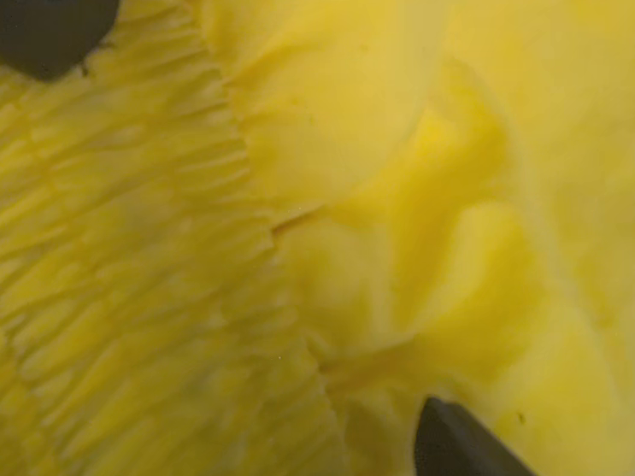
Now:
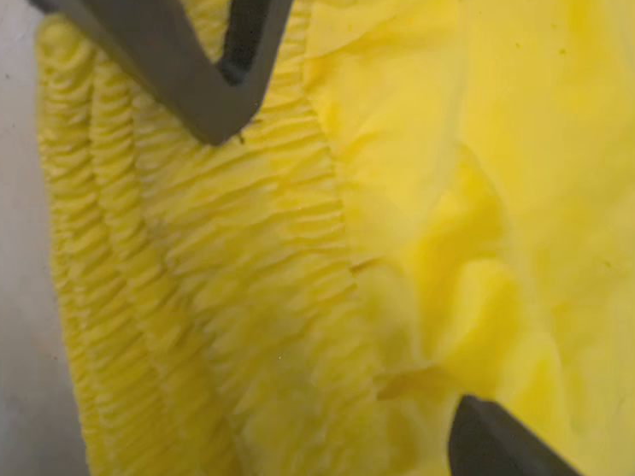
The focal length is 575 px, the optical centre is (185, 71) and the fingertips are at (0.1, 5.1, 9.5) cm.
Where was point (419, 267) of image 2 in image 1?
[396, 215]
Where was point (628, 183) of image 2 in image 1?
out of view
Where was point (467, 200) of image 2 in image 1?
[467, 131]
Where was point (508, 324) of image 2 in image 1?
[520, 278]
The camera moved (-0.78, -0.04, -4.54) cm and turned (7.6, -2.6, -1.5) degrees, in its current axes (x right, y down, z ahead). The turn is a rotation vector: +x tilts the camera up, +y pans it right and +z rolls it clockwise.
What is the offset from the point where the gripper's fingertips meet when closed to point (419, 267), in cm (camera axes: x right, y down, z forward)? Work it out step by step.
In image 1: (396, 215)
Lens distortion: small, but non-square pixels can throw off triangulation
Depth: about 18.1 cm
Right of the camera: about 7.4 cm
Down from the camera: about 5.7 cm
Offset = (right, down, depth) - fingertips = (7.4, 5.7, 18.1) - (0.1, 5.1, 9.5) = (7.3, 0.6, 8.6) cm
Is that point where the fingertips would close? no
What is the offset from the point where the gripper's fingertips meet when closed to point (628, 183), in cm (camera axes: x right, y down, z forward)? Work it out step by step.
In image 1: out of view, so can't triangulate
Depth: about 25.0 cm
Right of the camera: about 19.3 cm
Down from the camera: about 4.5 cm
Offset = (right, down, depth) - fingertips = (19.3, 4.5, 25.0) - (0.1, 5.1, 9.5) = (19.2, -0.6, 15.5) cm
Is that point where the fingertips would close? no
